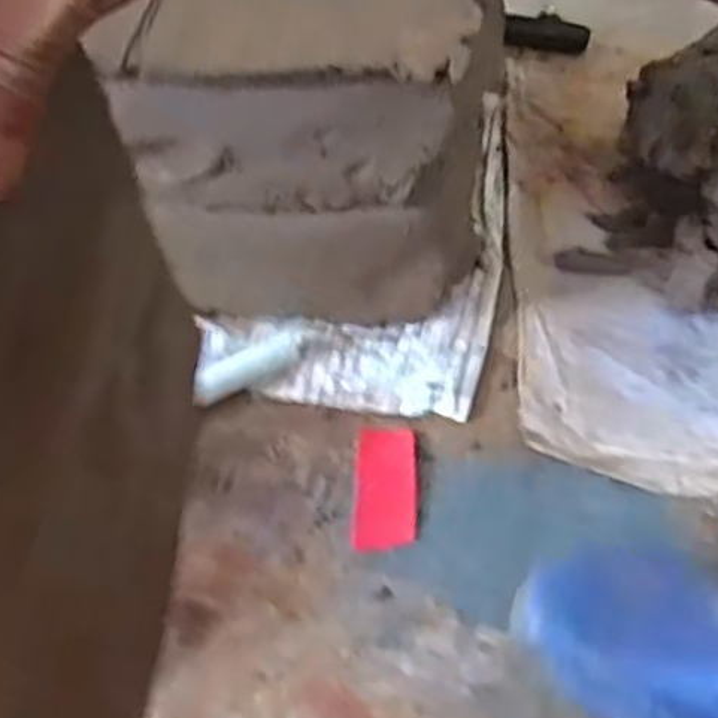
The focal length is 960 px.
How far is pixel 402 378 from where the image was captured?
30.57 inches

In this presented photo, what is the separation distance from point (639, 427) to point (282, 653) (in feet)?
1.066

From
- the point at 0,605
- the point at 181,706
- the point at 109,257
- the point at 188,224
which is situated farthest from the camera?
the point at 188,224

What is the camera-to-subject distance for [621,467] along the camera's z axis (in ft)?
2.365

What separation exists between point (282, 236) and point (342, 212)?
0.050m

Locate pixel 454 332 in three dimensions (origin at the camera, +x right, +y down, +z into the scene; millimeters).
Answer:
(78, -22, 809)

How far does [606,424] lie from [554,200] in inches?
10.17

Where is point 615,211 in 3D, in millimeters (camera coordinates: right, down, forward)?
(233, -134, 913)

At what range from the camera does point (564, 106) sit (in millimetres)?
1005

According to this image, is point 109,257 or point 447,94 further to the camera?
point 447,94

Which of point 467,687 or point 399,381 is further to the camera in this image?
point 399,381

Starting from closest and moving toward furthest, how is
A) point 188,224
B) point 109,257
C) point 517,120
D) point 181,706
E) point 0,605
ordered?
point 0,605 < point 109,257 < point 181,706 < point 188,224 < point 517,120

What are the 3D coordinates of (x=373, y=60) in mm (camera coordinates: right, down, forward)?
(9, -206, 682)

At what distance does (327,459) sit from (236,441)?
74 millimetres

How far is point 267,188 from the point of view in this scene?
69.2cm

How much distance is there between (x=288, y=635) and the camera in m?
0.629

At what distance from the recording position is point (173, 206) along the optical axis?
0.720 m

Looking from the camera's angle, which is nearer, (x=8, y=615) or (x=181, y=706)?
(x=8, y=615)

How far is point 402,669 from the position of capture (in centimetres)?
61.6

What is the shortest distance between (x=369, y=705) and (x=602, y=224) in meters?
0.500

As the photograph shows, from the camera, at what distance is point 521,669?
0.619 metres

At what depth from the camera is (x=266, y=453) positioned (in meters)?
0.732

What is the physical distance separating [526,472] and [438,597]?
4.78 inches
